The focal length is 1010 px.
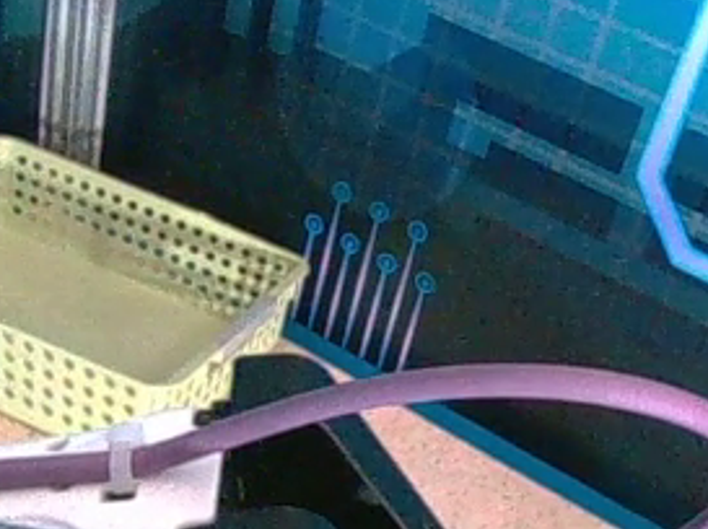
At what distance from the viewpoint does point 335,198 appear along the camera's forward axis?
831mm

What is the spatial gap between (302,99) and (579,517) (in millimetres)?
389

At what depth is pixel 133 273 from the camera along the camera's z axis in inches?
34.61

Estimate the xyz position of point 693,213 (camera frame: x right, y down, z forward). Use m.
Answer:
(0.230, -0.034, 0.660)

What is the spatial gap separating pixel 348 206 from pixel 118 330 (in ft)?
0.666

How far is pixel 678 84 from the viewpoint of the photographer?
2.096 feet

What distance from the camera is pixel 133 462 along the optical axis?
0.256 metres

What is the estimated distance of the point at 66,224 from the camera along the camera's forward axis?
89.0 cm

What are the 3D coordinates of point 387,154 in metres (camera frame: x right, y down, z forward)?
(0.028, -0.085, 0.787)

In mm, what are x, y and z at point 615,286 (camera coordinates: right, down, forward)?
(189, 16, 711)

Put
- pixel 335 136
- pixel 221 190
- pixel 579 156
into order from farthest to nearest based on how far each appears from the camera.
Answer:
pixel 221 190
pixel 335 136
pixel 579 156

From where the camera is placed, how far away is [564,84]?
0.685 m

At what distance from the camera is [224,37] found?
84.1 cm

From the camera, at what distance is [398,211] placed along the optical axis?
80.0cm

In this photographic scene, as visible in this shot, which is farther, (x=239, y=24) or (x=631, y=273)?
(x=239, y=24)

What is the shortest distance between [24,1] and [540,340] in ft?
1.626

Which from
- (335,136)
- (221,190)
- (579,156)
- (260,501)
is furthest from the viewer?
(221,190)

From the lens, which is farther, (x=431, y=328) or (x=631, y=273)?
(x=431, y=328)

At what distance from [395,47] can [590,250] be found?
207 mm

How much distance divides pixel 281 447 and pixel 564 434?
53.3 cm

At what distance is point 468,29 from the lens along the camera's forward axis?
2.343 feet

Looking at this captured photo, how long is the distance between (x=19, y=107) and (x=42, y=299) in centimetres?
18.3

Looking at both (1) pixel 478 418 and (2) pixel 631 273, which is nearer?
(2) pixel 631 273
